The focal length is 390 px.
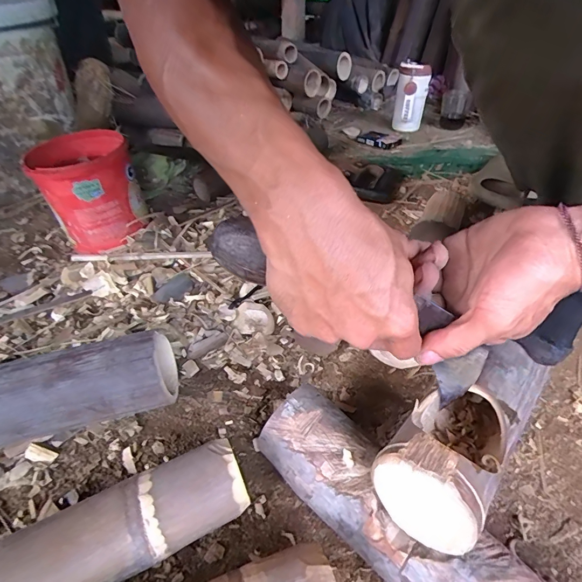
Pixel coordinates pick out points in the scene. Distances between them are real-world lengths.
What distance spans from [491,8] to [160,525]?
0.347m

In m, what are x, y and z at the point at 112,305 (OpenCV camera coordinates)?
(-0.244, 0.019, 0.527)

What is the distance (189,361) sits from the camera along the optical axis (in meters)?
0.436

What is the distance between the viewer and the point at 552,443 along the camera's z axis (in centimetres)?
37.2

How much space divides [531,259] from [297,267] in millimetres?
136

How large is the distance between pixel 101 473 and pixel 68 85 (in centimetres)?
75.9

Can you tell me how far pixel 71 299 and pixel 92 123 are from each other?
0.422m

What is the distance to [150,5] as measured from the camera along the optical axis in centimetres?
23.1

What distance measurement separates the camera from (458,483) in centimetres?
22.8

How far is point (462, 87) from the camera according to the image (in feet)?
3.359

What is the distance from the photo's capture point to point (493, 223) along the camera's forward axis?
26.5cm

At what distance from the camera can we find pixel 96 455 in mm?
362

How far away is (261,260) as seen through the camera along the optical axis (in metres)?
0.249

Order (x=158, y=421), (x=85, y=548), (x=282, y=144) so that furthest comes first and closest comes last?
(x=158, y=421) > (x=85, y=548) > (x=282, y=144)

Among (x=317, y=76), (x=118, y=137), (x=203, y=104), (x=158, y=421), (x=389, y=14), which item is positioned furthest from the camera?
(x=389, y=14)

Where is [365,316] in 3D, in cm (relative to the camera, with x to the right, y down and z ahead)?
(4.2, 1.5, 21.9)

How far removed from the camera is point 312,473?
1.000 feet

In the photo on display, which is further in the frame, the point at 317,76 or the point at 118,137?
the point at 317,76

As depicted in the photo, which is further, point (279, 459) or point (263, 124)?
point (279, 459)

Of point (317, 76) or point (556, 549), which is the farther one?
point (317, 76)

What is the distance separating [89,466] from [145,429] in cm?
5.5

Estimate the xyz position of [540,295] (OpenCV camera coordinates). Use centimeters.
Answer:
(14.3, 0.3, 22.2)

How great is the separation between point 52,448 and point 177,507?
175 millimetres
